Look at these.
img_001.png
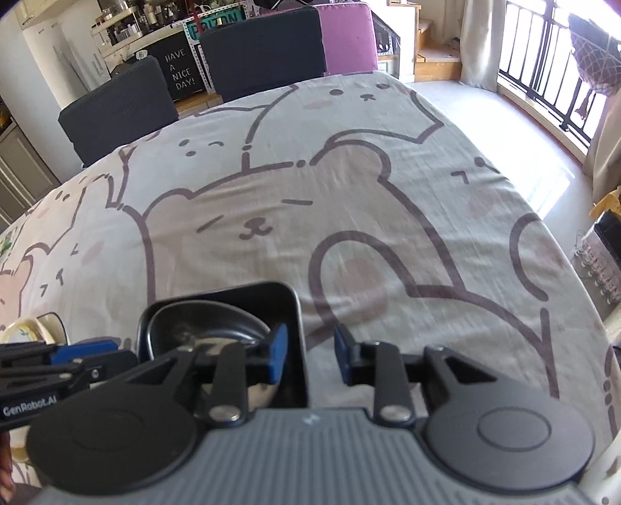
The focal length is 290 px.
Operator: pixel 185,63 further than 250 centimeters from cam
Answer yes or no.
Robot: No.
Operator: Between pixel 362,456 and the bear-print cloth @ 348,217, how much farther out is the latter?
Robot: 24.6 centimeters.
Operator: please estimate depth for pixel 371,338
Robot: 22.3 centimeters.
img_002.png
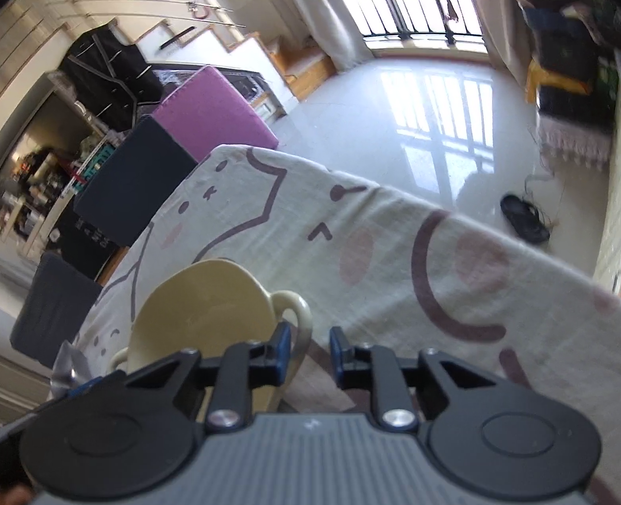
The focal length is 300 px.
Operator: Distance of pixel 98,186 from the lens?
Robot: 70.7 centimeters.
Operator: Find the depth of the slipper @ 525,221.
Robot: 86.0 centimeters.
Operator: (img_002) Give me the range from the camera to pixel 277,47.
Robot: 217.1 centimeters.
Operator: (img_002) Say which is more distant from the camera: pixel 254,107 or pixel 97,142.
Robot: Pixel 254,107.
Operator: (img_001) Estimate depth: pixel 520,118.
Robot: 159.4 centimeters.
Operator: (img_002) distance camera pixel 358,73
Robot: 206.1 centimeters.
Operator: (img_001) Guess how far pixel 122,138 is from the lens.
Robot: 74.7 centimeters.
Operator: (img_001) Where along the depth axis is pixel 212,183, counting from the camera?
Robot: 35.1 centimeters.
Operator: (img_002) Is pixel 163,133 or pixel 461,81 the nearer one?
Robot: Pixel 163,133.
